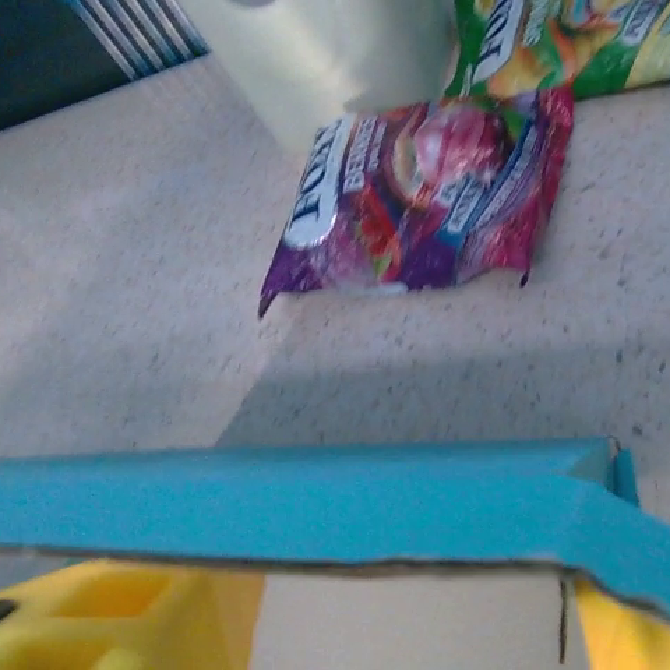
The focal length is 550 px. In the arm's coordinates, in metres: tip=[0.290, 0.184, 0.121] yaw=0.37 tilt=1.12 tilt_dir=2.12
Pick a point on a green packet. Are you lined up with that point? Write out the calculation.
Green packet: at (603, 48)
Going straight down, the gripper lands at: (534, 632)
Error right in the image ~ 0.078 m
Error up in the image ~ 0.255 m
Image right, in the arm's axes = (cos(yaw), sin(yaw)) = (cos(0.37), sin(0.37)) = (0.932, 0.362)
Image up, in the arm's axes = (-sin(yaw), cos(yaw)) = (-0.362, 0.932)
Move = error right * image right + error up * image up = 0.078 * (0.932, 0.362) + 0.255 * (-0.362, 0.932) = (-0.020, 0.266) m
New position = tip + move = (0.290, 0.184) + (-0.020, 0.266) = (0.270, 0.450) m
Length of the move = sqrt((-0.020)**2 + 0.266**2) = 0.267 m
Lined up (within 0.02 m)? 0.267 >= 0.02, so no
